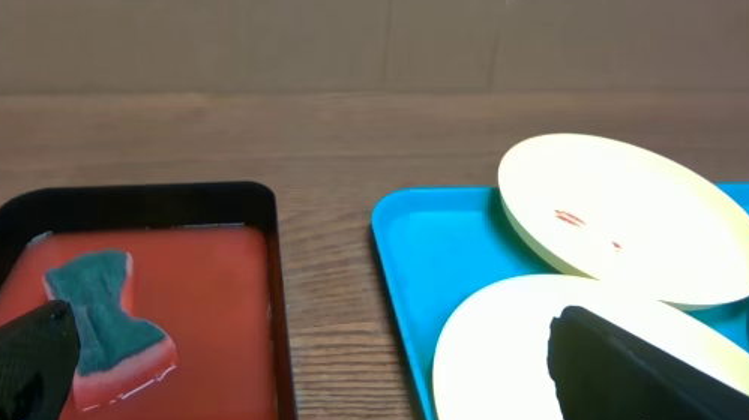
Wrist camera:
[INFO] the sponge depth along approach from fingertips: 0.109 metres
[INFO] alignment offset from the gripper's centerline to the sponge: 0.096 metres left / 0.128 metres down
[INFO] the tray @ (x=452, y=249) left-right offset from the jaws: 0.103 metres right
[INFO] forward end effector travel left to the tray @ (x=452, y=249): 0.227 metres
